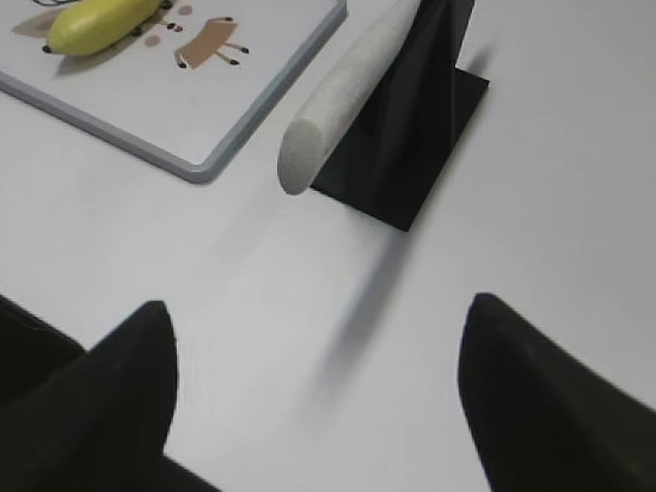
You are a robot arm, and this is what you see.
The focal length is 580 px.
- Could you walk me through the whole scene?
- A smooth white surface fills most of the view, with two dark, blurry gripper fingers reaching in from the bottom. At the top left is a grey-rimmed white board or tray holding a yellow banana-like object beside some brown markings. Near the top centre, a long, pale, round-ended object leans beside a black stand with a flat base.
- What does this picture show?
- It shows a gripper's view of a white tabletop with a grey-edged board or tray carrying a yellow item, next to a pale rod-like object by a black stand.
- If I'm looking through this camera, how far away is pixel (232,115)?
- about 42.1 cm
- For my depth test, please say which of the point located at (345,79) and pixel (141,260) is the farther object.
- pixel (141,260)
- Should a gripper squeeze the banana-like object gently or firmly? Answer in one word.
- Gently
